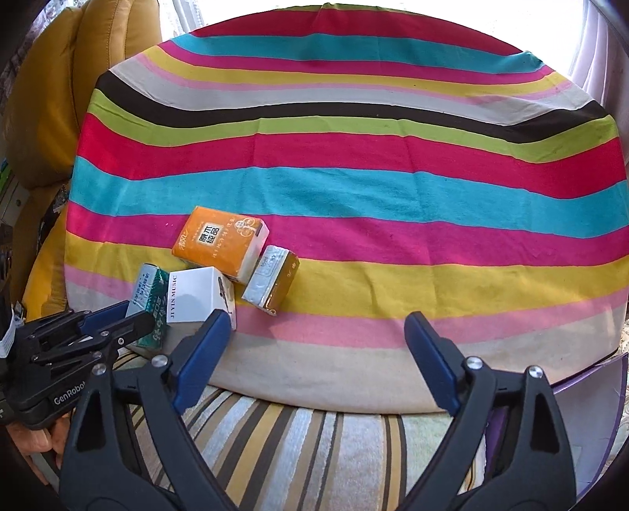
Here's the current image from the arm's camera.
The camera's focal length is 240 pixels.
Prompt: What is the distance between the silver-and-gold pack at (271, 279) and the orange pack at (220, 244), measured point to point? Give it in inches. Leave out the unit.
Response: 2.1

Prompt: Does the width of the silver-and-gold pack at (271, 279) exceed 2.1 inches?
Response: Nope.

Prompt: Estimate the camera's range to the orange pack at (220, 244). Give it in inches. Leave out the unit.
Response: 7.0

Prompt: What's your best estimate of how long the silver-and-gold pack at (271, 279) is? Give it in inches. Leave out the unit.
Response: 1.8

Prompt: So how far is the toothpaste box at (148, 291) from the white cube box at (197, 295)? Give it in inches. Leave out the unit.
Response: 2.2

